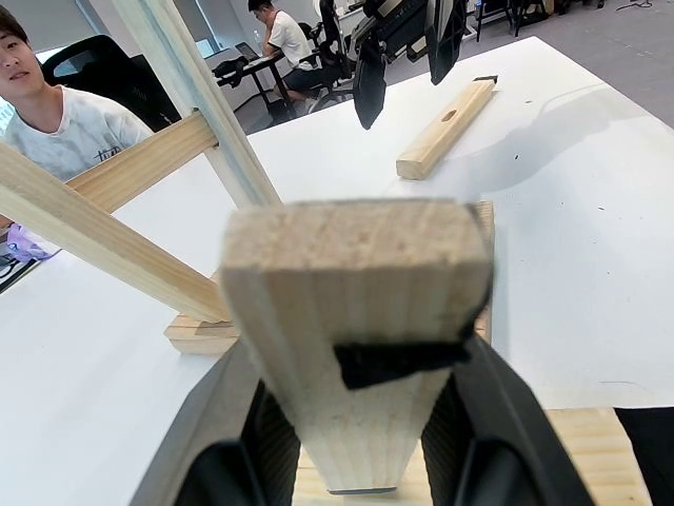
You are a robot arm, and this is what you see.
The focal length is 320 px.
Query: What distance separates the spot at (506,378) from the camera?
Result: 63mm
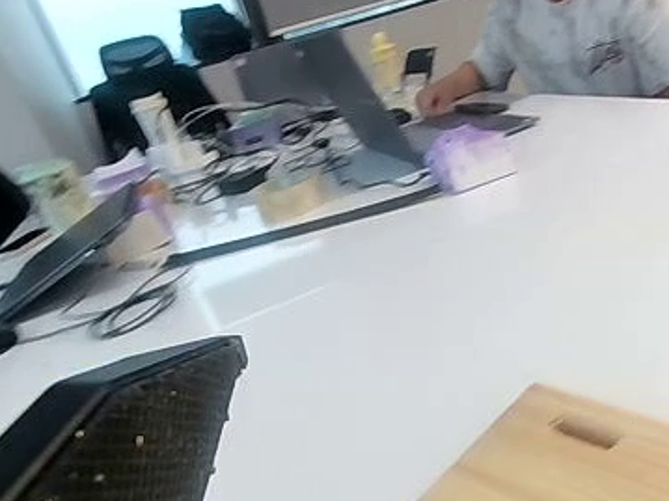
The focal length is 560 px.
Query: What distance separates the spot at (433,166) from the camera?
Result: 783mm
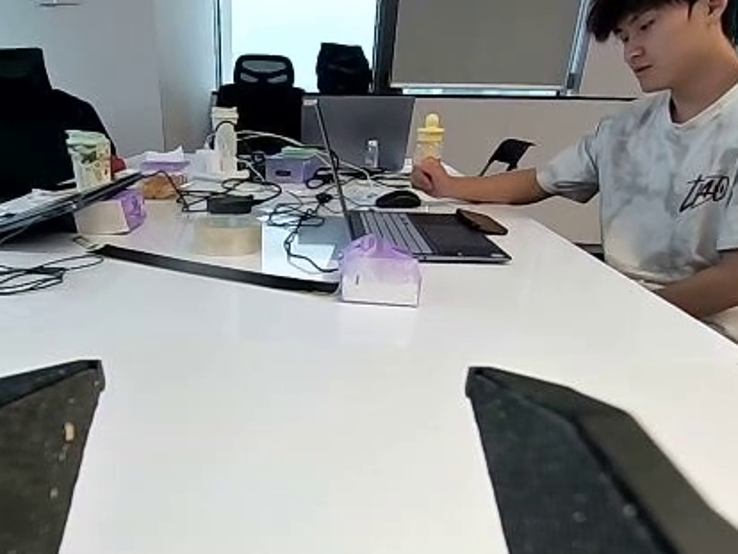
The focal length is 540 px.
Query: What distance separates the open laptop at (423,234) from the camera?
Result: 949mm
